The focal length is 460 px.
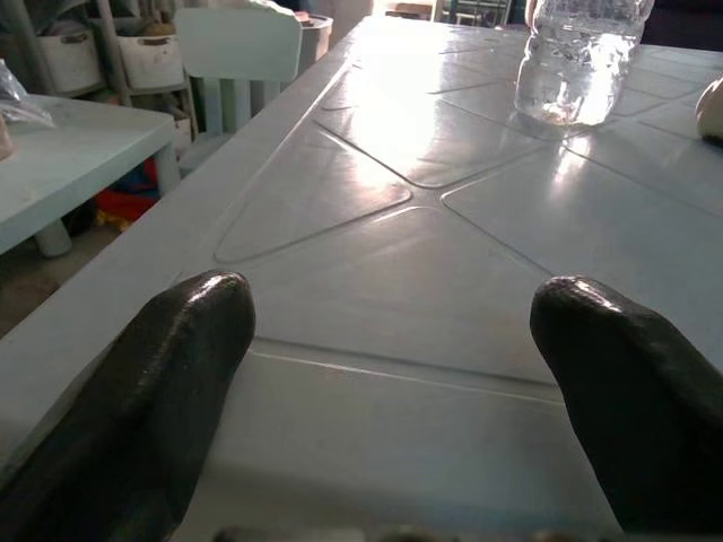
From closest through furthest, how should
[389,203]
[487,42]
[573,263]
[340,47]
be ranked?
[573,263], [389,203], [340,47], [487,42]

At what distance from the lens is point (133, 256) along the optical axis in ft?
0.451

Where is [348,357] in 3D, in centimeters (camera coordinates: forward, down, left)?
(11.1, 2.1, 0.5)

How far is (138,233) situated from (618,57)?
0.929 ft

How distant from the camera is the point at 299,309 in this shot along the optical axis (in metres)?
0.124

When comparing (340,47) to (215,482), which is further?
(340,47)

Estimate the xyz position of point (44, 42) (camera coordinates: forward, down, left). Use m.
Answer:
(1.194, -0.597, 0.844)

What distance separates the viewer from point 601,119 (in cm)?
29.6

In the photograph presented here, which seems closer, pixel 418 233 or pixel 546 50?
pixel 418 233

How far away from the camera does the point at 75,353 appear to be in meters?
0.103

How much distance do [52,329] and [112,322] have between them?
0.042 feet

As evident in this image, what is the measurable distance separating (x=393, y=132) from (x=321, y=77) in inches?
5.41

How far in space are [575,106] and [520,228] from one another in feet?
0.520

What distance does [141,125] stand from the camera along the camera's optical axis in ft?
3.061

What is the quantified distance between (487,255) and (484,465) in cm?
8.1

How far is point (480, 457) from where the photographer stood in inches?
3.61

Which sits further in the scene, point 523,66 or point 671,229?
point 523,66

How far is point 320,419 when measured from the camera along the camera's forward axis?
9.6 cm

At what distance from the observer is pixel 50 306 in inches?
4.54

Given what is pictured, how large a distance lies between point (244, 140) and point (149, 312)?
0.566 feet

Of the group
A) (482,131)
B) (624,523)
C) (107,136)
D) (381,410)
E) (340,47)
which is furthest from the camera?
(107,136)

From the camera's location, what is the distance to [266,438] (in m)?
0.091

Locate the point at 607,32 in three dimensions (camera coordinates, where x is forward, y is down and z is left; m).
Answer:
(0.266, -0.139, -0.139)
